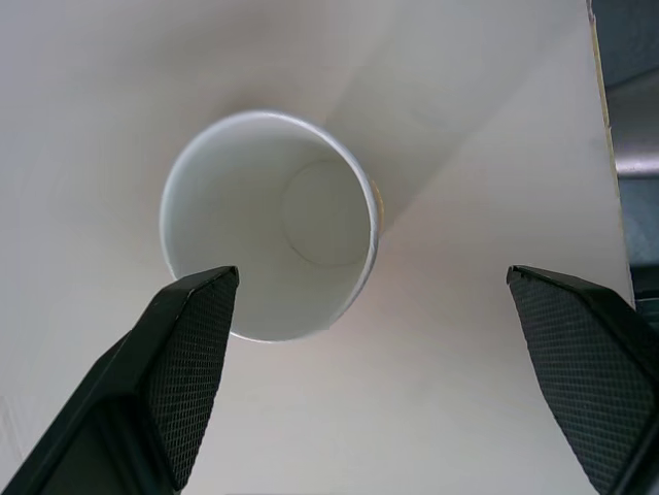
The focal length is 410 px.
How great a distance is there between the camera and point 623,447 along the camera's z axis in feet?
0.208

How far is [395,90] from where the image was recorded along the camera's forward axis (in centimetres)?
19.7

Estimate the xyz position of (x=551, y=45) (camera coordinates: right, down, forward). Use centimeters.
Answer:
(9.8, -9.0, 17.7)

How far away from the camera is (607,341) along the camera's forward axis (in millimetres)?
67

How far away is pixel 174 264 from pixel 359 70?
5.22 inches

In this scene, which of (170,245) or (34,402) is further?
(34,402)

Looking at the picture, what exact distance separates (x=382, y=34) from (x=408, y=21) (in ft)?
0.043

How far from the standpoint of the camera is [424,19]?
18.7 centimetres

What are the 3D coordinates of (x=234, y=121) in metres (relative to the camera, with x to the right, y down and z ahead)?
(-0.029, -0.039, 0.122)

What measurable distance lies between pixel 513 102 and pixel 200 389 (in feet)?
0.594

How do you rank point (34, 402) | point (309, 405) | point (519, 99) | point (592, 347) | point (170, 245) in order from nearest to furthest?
point (592, 347), point (170, 245), point (519, 99), point (309, 405), point (34, 402)

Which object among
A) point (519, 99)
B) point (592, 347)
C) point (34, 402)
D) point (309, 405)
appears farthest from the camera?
point (34, 402)

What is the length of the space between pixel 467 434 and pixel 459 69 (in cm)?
18.6

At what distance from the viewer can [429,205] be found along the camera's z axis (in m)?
0.204

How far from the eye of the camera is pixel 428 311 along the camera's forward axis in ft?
0.683

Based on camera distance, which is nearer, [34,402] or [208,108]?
[208,108]

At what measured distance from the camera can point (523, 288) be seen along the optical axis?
97 millimetres

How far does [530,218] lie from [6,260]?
1.132 feet

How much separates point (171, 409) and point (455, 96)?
181mm

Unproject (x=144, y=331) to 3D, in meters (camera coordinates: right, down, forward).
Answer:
(-0.030, 0.013, 0.066)

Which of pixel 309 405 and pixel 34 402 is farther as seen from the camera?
pixel 34 402

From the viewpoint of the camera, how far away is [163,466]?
6.3 centimetres

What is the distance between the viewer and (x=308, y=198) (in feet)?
0.704
